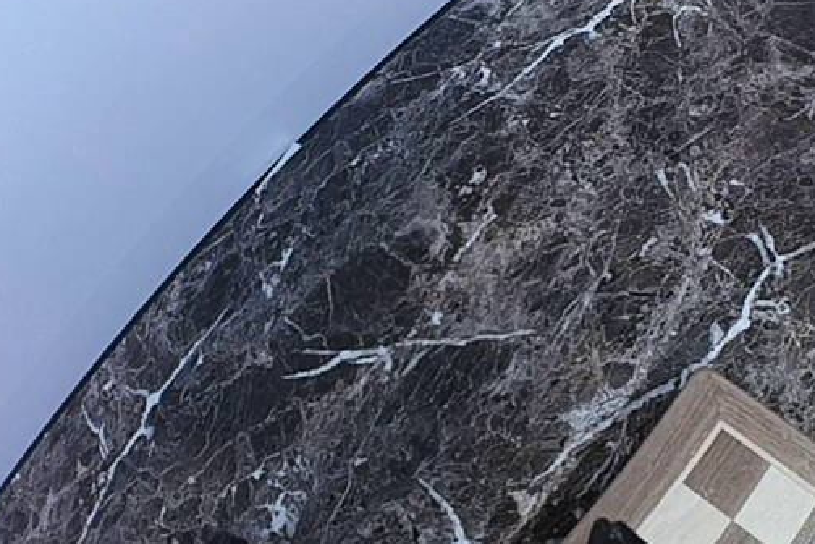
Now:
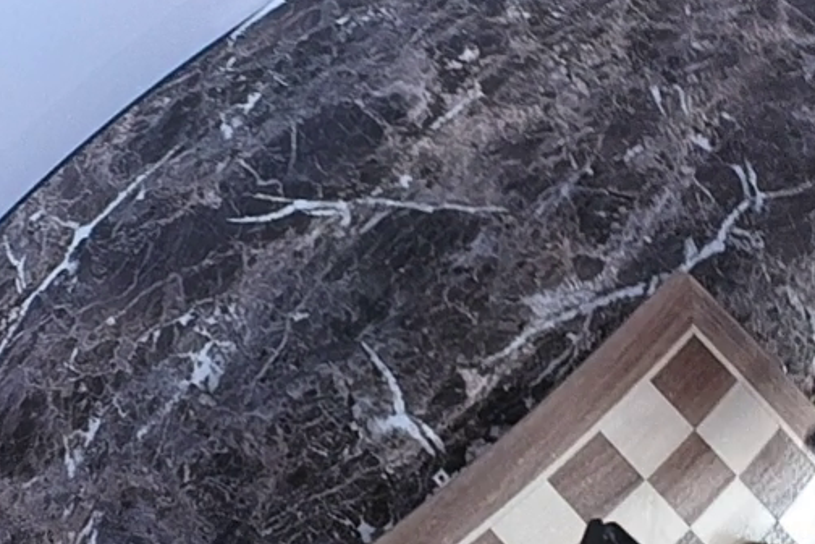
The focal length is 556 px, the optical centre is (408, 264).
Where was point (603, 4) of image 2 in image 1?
[597, 91]
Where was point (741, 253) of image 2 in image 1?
[768, 325]
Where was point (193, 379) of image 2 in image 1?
[272, 528]
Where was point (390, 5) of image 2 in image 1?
[397, 137]
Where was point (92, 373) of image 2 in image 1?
[182, 528]
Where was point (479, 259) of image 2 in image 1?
[515, 385]
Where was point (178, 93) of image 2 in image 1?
[217, 255]
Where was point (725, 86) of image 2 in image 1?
[729, 150]
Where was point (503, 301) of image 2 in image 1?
[543, 422]
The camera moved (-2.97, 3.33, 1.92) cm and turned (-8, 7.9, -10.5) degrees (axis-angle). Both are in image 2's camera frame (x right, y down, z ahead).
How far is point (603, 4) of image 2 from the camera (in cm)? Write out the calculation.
In image 1: (597, 91)
Lens distortion: too large to triangulate
Estimated depth ≈ 36.1 cm
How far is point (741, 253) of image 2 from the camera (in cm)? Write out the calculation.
In image 1: (768, 325)
Lens distortion: too large to triangulate
Estimated depth ≈ 26.8 cm
